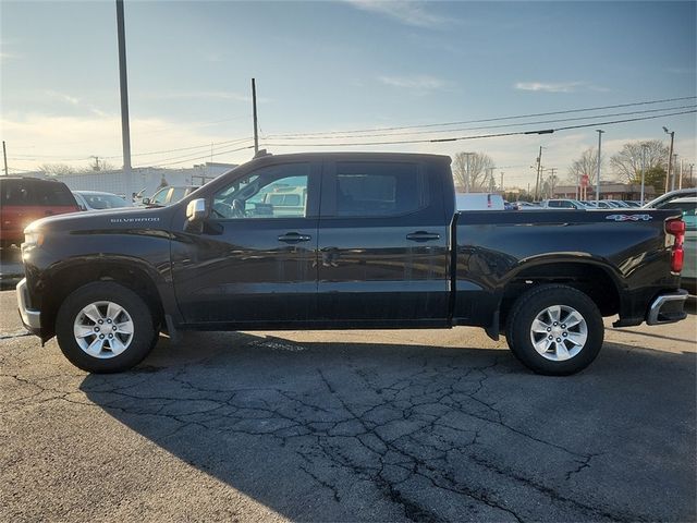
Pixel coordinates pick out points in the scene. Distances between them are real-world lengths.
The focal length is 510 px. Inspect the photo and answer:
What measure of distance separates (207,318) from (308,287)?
1.00 meters

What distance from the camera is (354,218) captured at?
4715mm

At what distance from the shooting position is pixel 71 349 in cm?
468

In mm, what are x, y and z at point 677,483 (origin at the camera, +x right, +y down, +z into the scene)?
(1951, 1312, 2998)

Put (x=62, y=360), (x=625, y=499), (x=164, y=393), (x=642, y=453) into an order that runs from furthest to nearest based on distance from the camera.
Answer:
(x=62, y=360) → (x=164, y=393) → (x=642, y=453) → (x=625, y=499)

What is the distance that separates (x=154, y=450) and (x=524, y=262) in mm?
3451

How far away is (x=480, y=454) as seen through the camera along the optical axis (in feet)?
10.8

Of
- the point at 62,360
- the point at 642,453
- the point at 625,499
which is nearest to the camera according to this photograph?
the point at 625,499

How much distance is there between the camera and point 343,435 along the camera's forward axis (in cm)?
352

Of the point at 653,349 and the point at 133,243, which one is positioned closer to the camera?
the point at 133,243

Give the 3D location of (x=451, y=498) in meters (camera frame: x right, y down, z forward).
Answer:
(0.57, 1.31, 2.80)

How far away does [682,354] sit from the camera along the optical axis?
5.56 metres

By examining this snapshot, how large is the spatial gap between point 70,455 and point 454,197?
12.1 feet

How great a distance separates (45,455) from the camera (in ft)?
10.6

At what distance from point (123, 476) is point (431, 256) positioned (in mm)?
3011

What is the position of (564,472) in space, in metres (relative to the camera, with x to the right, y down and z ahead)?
(1.32, 1.29, 3.10)

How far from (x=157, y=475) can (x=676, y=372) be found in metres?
4.79

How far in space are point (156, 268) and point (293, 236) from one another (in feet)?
4.25

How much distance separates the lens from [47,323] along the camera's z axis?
478 centimetres

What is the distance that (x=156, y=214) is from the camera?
15.5ft

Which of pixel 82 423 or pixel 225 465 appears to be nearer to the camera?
pixel 225 465

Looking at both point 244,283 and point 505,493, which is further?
point 244,283

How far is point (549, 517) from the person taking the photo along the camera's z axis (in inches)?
104
